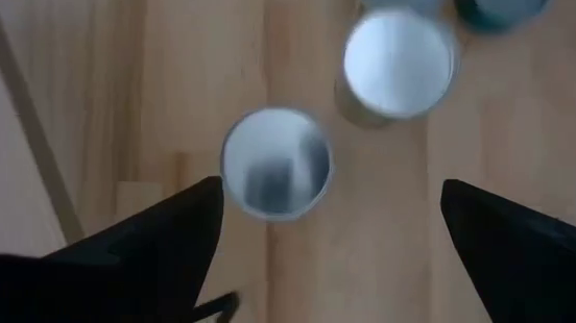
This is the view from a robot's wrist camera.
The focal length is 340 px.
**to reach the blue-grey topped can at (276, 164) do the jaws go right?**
No.

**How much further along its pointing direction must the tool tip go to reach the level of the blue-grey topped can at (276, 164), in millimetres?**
87mm.

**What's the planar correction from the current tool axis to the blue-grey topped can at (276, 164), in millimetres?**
31mm left / 27mm down.

